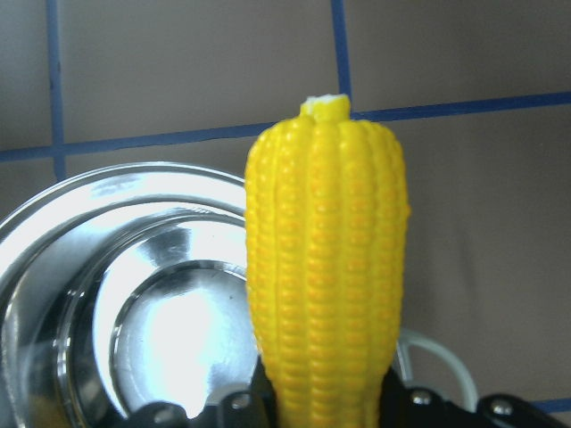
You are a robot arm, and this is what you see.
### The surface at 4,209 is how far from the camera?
14.0 inches

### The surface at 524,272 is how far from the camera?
12.7 inches

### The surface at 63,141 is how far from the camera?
13.9 inches

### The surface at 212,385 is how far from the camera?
11.6 inches

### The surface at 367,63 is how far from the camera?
13.4 inches

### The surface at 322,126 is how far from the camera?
4.4 inches

